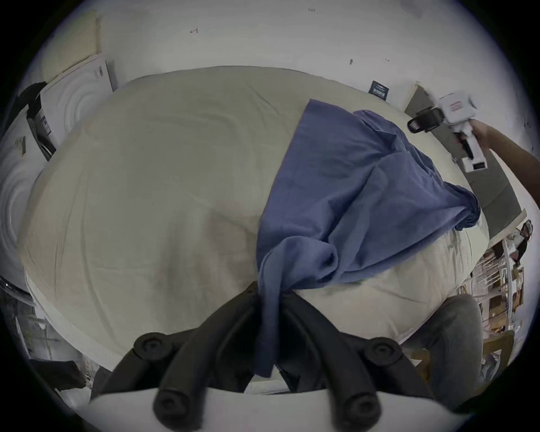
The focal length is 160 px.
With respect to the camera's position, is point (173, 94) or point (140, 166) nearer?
point (140, 166)

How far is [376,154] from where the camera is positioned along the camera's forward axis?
228 mm

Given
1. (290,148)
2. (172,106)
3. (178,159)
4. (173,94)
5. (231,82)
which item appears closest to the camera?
(178,159)

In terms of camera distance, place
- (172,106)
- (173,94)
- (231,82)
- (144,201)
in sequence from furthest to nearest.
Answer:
(231,82) > (173,94) > (172,106) > (144,201)

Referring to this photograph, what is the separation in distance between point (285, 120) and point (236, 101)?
124 millimetres

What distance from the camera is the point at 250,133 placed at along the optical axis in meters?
0.218

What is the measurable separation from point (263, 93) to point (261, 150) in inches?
9.91

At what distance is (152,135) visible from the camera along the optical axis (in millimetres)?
197

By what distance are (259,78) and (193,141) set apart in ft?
1.479

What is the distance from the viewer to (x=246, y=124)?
0.229m

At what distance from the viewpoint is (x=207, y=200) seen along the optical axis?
0.160 metres

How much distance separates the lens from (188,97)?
0.924ft

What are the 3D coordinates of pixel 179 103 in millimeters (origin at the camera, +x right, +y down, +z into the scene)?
(-205, -257, 263)

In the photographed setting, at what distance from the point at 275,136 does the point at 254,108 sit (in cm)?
10.5

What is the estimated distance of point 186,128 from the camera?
0.690 ft

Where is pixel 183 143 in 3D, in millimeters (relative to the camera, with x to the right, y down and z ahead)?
(-124, -104, 192)

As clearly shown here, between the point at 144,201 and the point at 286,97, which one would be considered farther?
the point at 286,97

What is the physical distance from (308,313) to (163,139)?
0.279 meters

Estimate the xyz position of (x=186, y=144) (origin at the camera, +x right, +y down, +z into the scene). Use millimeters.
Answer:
(-119, -102, 192)

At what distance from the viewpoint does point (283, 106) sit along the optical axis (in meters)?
0.290

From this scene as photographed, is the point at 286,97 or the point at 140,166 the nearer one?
the point at 140,166

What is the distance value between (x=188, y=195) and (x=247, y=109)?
8.32 inches

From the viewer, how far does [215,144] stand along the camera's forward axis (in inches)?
7.73
